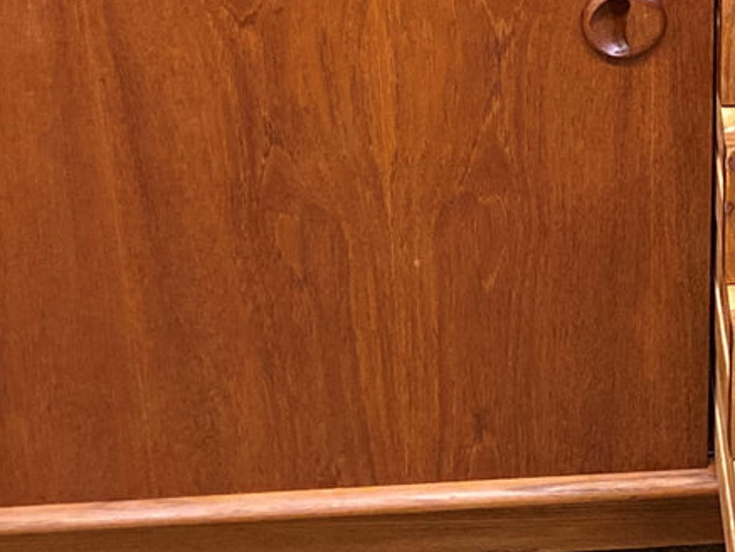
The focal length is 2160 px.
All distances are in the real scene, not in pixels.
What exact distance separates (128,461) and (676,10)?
514mm

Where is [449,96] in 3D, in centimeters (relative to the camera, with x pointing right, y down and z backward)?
(5, -11, -134)

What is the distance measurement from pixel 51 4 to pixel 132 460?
0.37m

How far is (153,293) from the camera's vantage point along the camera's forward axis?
1.45m

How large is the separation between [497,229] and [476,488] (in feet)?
0.75

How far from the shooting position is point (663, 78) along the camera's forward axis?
4.36 ft

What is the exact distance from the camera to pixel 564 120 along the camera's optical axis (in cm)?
135

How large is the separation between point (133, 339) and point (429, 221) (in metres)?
0.22

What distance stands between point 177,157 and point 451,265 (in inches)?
7.5

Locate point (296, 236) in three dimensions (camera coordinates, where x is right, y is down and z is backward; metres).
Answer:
(-0.04, -0.03, -1.42)

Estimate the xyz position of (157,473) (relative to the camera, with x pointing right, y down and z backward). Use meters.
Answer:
(-0.14, 0.14, -1.55)

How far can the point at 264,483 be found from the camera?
1.55 metres

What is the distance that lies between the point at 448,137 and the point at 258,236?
0.15m

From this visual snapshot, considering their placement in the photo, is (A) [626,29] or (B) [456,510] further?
(B) [456,510]

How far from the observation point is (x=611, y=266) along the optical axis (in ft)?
4.68

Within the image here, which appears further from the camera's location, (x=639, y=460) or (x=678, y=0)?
(x=639, y=460)

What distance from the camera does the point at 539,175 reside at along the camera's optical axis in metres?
1.38

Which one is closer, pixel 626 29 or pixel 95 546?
pixel 626 29

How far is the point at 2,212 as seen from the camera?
1408mm

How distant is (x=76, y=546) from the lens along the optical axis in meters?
1.69

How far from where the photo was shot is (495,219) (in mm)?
1403
